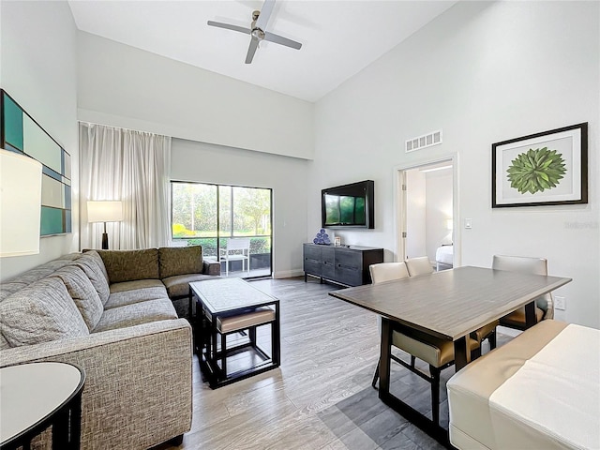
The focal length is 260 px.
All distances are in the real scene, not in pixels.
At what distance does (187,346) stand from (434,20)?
4.90 m

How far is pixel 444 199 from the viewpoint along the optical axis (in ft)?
21.3

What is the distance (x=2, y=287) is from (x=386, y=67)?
5.23 meters

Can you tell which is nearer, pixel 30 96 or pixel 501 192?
pixel 30 96

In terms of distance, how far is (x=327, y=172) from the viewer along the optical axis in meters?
5.70

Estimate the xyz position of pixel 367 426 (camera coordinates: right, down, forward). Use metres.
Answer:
(0.40, 1.21, 1.55)

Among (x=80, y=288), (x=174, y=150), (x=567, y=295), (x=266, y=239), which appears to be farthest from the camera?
(x=266, y=239)

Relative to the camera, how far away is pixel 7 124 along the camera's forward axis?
156 centimetres

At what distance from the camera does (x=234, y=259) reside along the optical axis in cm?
554

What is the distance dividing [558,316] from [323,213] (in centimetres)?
387

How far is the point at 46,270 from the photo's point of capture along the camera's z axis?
6.06 feet

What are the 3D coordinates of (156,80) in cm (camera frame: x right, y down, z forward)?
(-245, -247, 438)

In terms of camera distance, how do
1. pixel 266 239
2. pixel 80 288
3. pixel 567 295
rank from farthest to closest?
pixel 266 239, pixel 567 295, pixel 80 288

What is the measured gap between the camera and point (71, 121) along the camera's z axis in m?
3.34

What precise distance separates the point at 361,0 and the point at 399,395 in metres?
4.35

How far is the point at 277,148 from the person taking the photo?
18.4 ft

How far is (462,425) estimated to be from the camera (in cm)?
104

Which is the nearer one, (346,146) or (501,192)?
(501,192)

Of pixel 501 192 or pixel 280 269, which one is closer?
pixel 501 192

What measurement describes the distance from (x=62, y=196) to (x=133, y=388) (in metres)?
2.50

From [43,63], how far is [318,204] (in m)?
4.67

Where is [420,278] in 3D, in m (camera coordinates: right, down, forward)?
(0.95, 0.42, 2.02)

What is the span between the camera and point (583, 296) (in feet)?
7.97
